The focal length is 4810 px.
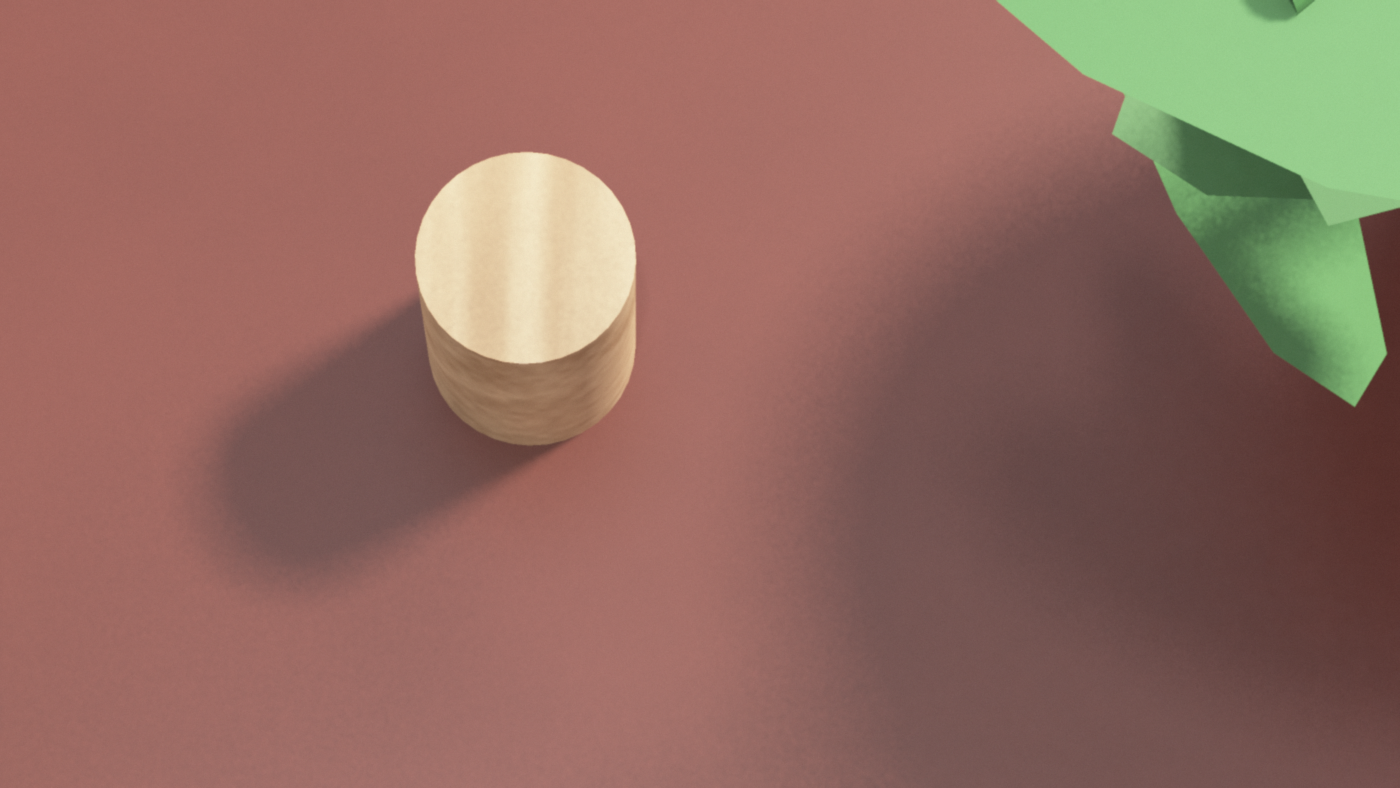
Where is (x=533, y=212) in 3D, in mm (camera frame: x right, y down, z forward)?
(-20, -22, 585)

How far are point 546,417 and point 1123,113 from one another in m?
0.276

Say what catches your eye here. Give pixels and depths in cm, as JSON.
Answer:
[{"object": "cylinder", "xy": [528, 297], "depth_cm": 58.2}]

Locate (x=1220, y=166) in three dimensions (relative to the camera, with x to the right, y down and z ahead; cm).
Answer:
(3.6, -1.6, 33.4)

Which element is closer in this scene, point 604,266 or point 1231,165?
point 1231,165

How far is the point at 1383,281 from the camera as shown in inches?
24.62

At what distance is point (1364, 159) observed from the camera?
28.5 centimetres

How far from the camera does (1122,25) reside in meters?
0.287

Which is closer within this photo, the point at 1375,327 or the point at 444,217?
the point at 1375,327

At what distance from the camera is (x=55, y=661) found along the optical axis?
24.01 inches

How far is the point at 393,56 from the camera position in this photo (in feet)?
2.072

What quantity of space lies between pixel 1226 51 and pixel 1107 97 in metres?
0.346

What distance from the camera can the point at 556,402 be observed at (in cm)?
59.9

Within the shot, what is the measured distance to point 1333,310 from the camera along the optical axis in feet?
1.237

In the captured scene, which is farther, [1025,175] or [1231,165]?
[1025,175]

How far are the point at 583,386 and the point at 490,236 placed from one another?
25mm

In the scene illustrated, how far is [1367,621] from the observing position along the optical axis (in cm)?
61.3

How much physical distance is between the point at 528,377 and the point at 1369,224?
11.7 centimetres
